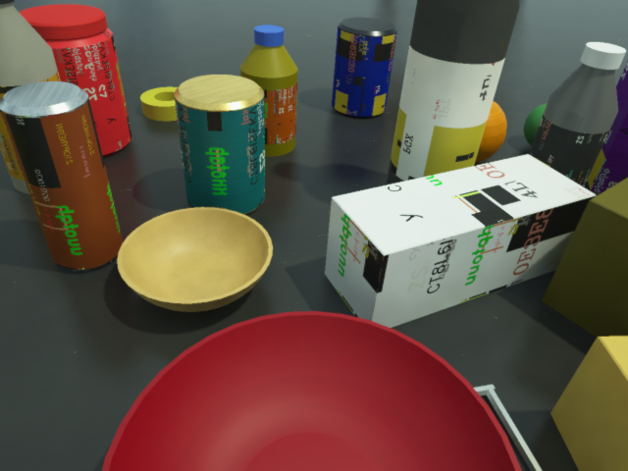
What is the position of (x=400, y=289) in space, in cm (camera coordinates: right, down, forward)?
(5.8, 3.7, 32.5)

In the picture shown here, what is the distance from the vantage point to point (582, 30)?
1.091 metres

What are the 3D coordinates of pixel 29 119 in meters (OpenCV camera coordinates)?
(-0.174, -0.071, 0.297)

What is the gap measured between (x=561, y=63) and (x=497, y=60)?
2.071 feet

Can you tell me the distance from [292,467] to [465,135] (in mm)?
284

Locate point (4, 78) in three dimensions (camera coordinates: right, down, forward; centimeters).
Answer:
(-25.0, -12.7, 39.1)

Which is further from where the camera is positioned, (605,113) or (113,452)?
(605,113)

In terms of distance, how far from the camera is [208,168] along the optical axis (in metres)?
0.407

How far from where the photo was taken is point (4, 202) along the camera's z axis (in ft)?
1.458

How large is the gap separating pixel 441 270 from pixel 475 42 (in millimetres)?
168

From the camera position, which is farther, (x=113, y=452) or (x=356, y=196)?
(x=356, y=196)

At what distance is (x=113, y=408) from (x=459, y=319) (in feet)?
0.792

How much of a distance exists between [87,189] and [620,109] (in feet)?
1.635

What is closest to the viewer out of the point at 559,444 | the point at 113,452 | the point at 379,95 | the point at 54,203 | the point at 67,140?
the point at 113,452

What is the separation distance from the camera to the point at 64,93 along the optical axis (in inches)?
12.43

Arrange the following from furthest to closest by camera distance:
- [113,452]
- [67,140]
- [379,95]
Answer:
[379,95], [67,140], [113,452]

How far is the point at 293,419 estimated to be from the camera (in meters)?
0.281

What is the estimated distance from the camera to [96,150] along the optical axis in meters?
0.337

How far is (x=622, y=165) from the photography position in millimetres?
494

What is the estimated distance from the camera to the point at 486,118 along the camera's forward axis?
0.403m

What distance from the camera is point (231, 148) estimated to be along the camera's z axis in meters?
0.398
